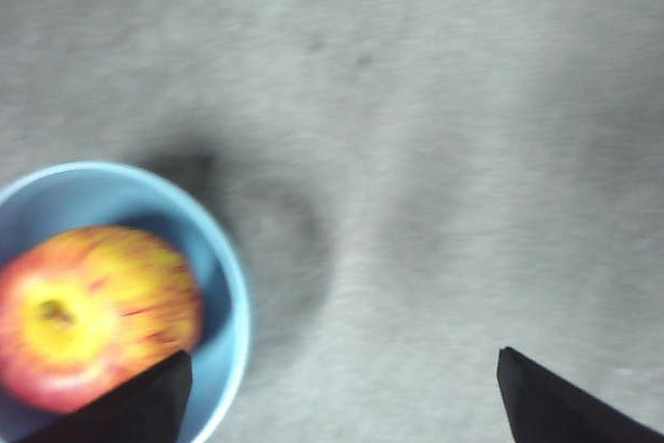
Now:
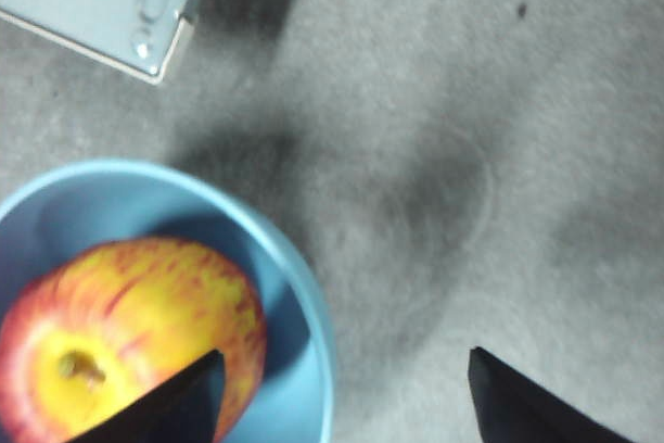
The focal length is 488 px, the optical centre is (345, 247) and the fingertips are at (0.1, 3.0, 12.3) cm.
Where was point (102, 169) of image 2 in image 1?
[77, 169]
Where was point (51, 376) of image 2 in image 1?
[33, 319]
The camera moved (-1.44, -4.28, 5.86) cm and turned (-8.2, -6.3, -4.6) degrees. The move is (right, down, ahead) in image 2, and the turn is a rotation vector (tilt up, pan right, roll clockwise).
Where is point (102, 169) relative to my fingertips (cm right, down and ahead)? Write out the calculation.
In image 1: (77, 169)
Lens distortion: small
With the camera's turn undone = (77, 169) rotated by (8.2, 6.3, 4.6) degrees = (145, 82)
Parallax in y = 82 - 169 = -87 px
Pixels from centre = 82 - 247 = -165 px
Depth = (focal length * move down - pixels from centre * move ahead) / parallax = (488 * (-4.28) - (-165) * 5.86) / (-87) = (-2088.64 - (-966.9)) / (-87) = -1121.74 / (-87) = 12.9 cm
Right of the camera = (x - centre x) * depth / focal length = (102 - 345) * 12.9 / 488 = -6.4 cm
Down from the camera = (y - centre y) * depth / focal length = (169 - 247) * 12.9 / 488 = -2.1 cm
From the fingertips = (right, down, depth) - fingertips = (-6.4, -2.1, 12.9) - (0.1, 3.0, 12.3) = (-6.5, -5.1, 0.6) cm
If I closed now, would that point be between the fingertips? no
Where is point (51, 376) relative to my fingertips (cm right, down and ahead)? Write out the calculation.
In image 1: (33, 319)
Lens distortion: small
With the camera's turn undone = (33, 319) rotated by (8.2, 6.3, 4.6) degrees = (104, 225)
Parallax in y = 225 - 376 = -151 px
Pixels from centre = 225 - 247 = -22 px
Depth = (focal length * move down - pixels from centre * move ahead) / parallax = (488 * (-4.28) - (-22) * 5.86) / (-151) = (-2088.64 - (-128.92)) / (-151) = -1959.72 / (-151) = 13.0 cm
Right of the camera = (x - centre x) * depth / focal length = (51 - 345) * 13.0 / 488 = -7.8 cm
Down from the camera = (y - centre y) * depth / focal length = (376 - 247) * 13.0 / 488 = 3.4 cm
From the fingertips = (right, down, depth) - fingertips = (-7.8, 3.4, 13.0) - (0.1, 3.0, 12.3) = (-7.9, 0.4, 0.7) cm
If I closed now, would that point be between the fingertips? no
